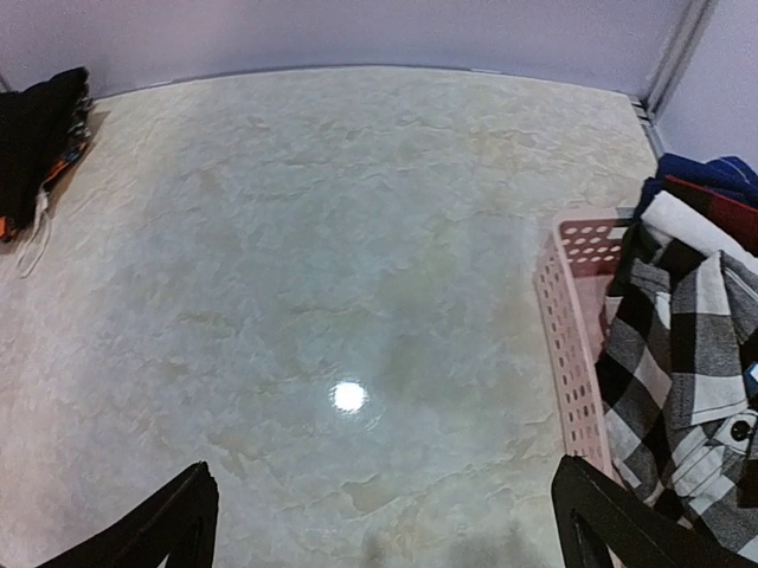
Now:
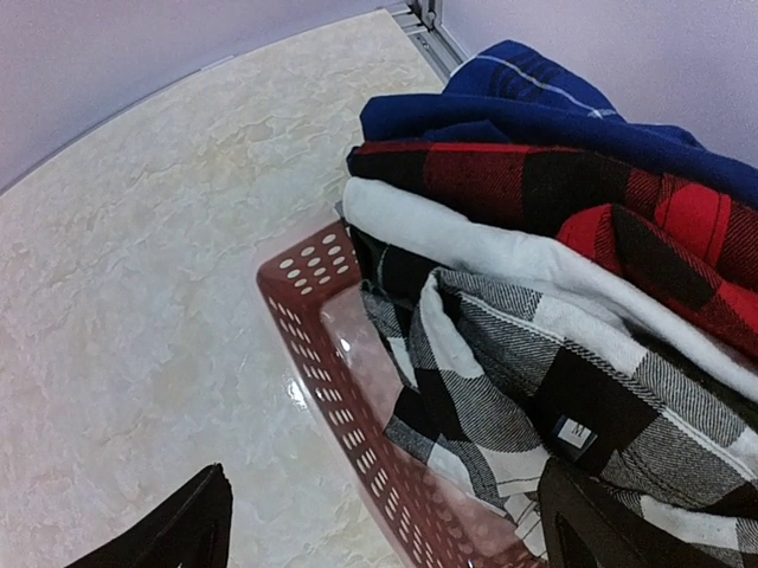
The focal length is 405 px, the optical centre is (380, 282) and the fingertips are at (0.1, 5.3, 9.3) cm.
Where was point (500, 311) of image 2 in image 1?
[744, 283]
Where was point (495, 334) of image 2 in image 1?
[738, 296]
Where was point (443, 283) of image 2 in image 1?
[723, 258]
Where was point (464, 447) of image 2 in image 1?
[684, 378]
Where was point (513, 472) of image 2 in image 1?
[717, 398]
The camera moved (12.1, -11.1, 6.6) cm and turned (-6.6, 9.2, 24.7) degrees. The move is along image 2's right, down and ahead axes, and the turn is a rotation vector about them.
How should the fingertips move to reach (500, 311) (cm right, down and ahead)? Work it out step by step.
In image 1: (744, 283)
Lens distortion: too large to triangulate
Estimated depth: about 12.8 cm
Right of the camera = (x - centre x) * depth / focal length = (500 - 380) * 12.8 / 405 = 3.8 cm
Down from the camera = (y - centre y) * depth / focal length = (311 - 282) * 12.8 / 405 = 0.9 cm
Offset = (right, down, depth) - fingertips = (3.8, 0.9, 12.8) - (0.1, 5.3, 9.3) = (3.7, -4.4, 3.5) cm
Between the fingers? no
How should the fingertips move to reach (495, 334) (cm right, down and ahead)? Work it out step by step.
In image 1: (738, 296)
Lens distortion: too large to triangulate
Estimated depth: about 13.2 cm
Right of the camera: about 3.9 cm
Down from the camera: about 1.8 cm
Offset = (right, down, depth) - fingertips = (3.9, 1.8, 13.2) - (0.1, 5.3, 9.3) = (3.8, -3.5, 3.9) cm
Between the fingers? no
